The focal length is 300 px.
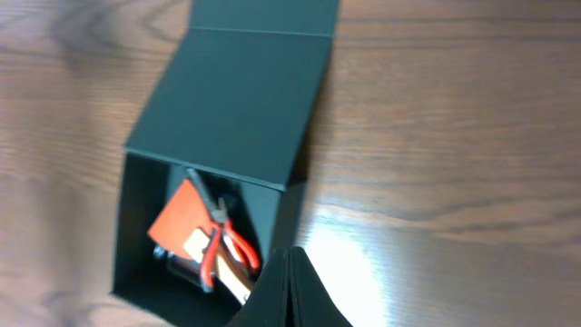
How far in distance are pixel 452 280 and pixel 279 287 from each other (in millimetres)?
299

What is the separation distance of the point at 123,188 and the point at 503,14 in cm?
43.3

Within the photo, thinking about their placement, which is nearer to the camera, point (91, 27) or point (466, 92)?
point (466, 92)

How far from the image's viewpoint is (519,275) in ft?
0.91

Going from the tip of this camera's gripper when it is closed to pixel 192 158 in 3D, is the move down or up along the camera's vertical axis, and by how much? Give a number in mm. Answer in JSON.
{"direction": "up", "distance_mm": 39}

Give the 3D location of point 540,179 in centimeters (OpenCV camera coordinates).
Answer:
(23.3, 1.6, 26.9)

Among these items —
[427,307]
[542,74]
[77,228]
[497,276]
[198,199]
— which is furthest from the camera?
[77,228]

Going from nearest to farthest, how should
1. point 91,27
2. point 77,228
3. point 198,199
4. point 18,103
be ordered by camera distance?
1. point 198,199
2. point 91,27
3. point 77,228
4. point 18,103

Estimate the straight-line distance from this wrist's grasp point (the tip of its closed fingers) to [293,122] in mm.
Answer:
210

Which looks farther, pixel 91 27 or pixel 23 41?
pixel 23 41

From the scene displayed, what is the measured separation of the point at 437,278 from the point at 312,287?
29.2 centimetres

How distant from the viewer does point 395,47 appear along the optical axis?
0.30 meters

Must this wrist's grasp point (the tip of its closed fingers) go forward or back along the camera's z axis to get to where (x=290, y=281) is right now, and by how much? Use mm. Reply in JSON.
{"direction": "back", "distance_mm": 21}

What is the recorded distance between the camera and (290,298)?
0.240ft

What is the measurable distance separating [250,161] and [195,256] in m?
0.16

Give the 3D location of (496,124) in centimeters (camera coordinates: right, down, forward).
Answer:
(19.9, -3.6, 27.9)

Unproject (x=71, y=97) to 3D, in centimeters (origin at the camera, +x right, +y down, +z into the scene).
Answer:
(-35.2, -10.5, 47.4)

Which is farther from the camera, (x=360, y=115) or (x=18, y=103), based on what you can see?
(x=18, y=103)

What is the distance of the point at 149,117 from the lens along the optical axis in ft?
1.12

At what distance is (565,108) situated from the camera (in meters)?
0.26

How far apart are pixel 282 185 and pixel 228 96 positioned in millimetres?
125

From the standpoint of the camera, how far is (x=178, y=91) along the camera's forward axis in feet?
1.14

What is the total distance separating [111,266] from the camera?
18.32 inches

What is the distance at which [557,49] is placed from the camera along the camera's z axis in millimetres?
260

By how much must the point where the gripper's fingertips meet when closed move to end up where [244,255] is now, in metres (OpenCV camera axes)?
(-0.053, 0.080, 0.266)

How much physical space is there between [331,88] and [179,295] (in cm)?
31.5

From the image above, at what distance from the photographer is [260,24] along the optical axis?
1.158 ft
